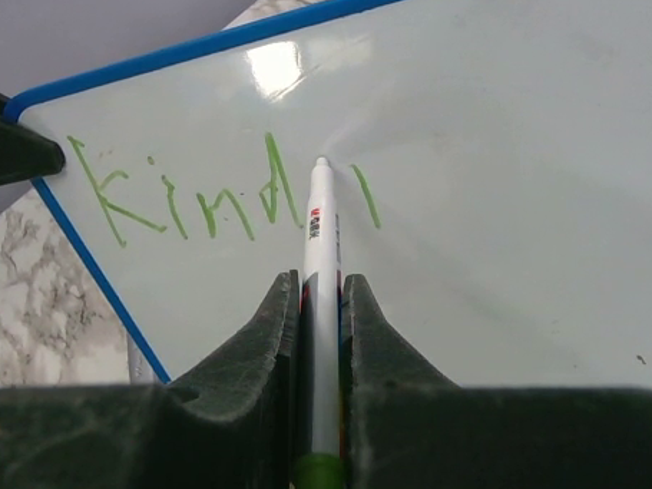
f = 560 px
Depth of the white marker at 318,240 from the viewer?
It's 15.8cm away.
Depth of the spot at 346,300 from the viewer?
It's 12.7cm away.
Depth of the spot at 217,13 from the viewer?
It's 62.1cm away.
